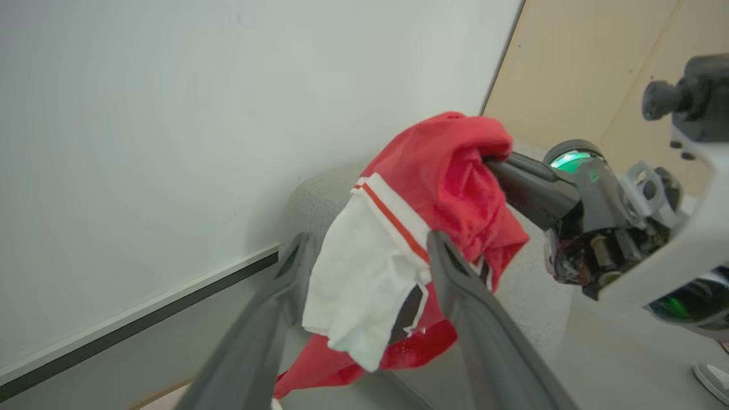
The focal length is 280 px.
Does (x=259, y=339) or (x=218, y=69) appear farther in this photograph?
(x=218, y=69)

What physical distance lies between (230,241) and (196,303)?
0.623ft

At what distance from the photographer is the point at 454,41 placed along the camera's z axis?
39.73 inches

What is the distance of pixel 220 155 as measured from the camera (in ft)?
1.794

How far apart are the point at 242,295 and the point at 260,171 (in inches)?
13.18

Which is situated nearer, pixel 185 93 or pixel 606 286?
pixel 606 286

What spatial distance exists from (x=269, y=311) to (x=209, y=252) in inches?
25.48

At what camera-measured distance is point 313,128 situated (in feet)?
2.299

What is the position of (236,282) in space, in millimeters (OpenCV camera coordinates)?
(-344, 175, 736)

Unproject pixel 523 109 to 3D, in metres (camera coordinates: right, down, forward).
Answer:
(0.749, -0.511, 1.295)

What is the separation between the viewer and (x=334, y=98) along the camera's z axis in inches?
27.83

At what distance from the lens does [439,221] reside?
0.121 metres

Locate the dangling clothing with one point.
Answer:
[444, 171]

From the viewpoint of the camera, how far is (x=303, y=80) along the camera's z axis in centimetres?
61.5

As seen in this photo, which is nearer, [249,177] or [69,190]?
[69,190]

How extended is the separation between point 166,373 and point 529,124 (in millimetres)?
1597

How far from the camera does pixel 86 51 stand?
33.7 cm

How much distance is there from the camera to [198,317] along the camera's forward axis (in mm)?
663
